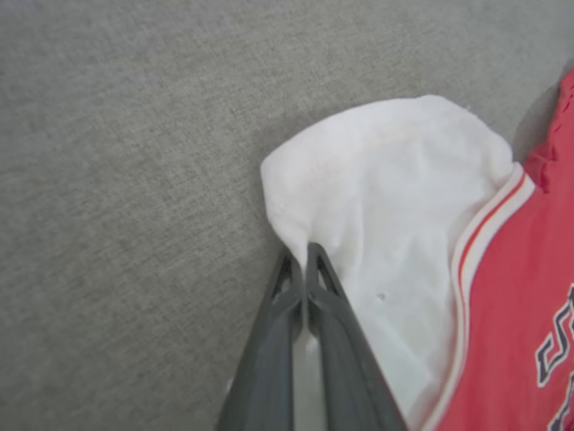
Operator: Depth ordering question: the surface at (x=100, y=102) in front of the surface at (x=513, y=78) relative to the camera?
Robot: Yes
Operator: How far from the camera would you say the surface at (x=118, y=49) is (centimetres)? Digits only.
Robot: 10.2
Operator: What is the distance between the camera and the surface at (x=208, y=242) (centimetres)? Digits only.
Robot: 10.7
